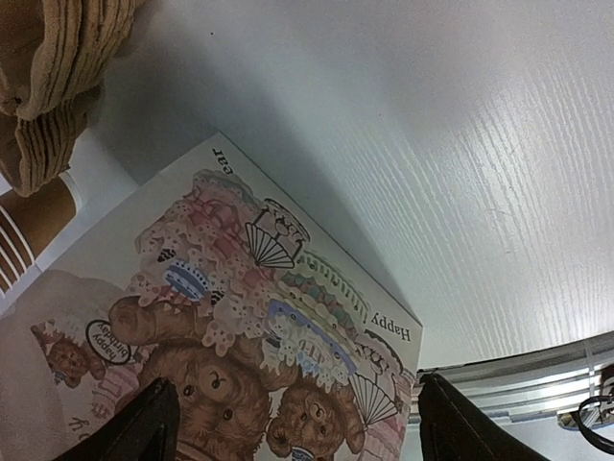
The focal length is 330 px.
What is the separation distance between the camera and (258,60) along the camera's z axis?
16.2 centimetres

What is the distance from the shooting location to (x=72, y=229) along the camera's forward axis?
382 mm

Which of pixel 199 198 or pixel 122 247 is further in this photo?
pixel 199 198

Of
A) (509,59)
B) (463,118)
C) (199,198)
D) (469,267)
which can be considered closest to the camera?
(509,59)

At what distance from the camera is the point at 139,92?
20.4 centimetres

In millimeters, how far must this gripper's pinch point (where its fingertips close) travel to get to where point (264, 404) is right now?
45

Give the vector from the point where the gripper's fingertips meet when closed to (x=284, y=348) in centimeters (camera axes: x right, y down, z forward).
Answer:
(-0.7, 0.4, 5.8)

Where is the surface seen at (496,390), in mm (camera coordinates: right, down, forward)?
(178, 144, 239)

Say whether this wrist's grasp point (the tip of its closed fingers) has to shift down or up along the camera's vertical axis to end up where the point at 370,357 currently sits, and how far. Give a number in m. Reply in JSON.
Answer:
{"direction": "down", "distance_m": 0.025}

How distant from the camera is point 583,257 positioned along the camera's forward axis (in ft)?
0.50

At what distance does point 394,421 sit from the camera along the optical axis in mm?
172

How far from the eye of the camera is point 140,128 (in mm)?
224

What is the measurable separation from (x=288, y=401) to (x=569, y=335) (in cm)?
22.1

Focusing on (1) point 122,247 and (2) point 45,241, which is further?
(2) point 45,241

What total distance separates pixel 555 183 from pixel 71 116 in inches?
11.92

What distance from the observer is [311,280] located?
0.19 meters

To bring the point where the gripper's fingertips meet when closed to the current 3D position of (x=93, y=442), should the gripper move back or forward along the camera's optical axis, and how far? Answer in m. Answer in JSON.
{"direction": "back", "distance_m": 0.038}

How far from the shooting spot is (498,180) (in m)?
0.15

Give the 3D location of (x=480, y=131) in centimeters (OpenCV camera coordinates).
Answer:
(8.9, -4.9, 14.1)

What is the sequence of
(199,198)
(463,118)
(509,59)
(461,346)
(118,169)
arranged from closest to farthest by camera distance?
(509,59) → (463,118) → (199,198) → (461,346) → (118,169)

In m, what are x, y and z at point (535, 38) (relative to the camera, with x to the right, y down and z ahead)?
(0.105, -0.086, 0.104)

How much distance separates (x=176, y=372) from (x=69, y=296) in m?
0.05

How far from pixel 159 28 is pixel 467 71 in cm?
17.9

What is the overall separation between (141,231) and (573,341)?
1.001 ft

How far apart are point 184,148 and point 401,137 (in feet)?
0.48

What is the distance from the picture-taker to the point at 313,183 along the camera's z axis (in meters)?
0.20

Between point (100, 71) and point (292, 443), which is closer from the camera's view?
point (292, 443)
